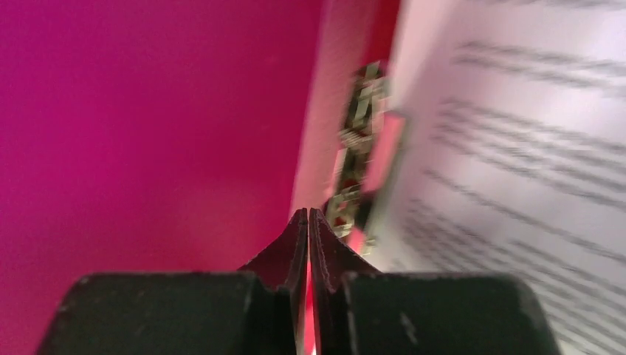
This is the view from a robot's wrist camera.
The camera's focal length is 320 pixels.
**For the point at (x=476, y=88) and the clip at pixel (x=359, y=148), whose distance to the camera is larger?**
clip at pixel (x=359, y=148)

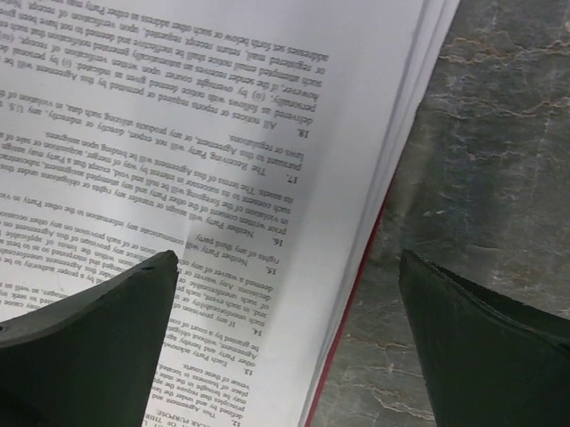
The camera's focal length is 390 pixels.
**For the point at (x=464, y=25) and the files at pixel (x=137, y=133), whose distance to the camera is larger?**
files at pixel (x=137, y=133)

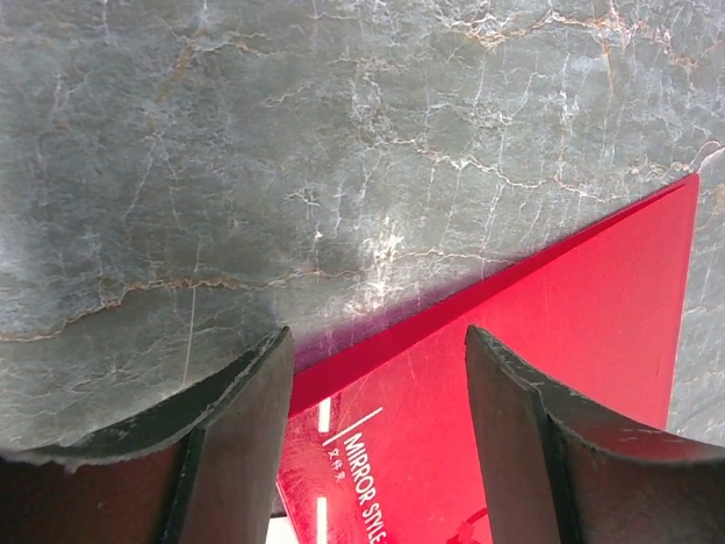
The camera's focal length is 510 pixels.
**For the point at (x=293, y=247) and the point at (x=435, y=503), whose distance to the camera is larger?**
point at (x=435, y=503)

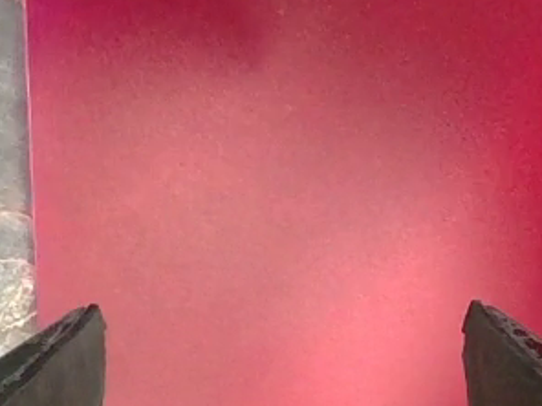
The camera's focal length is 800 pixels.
**For the point at (x=374, y=364) and the point at (x=412, y=96), whose distance to the camera is larger?**
point at (x=374, y=364)

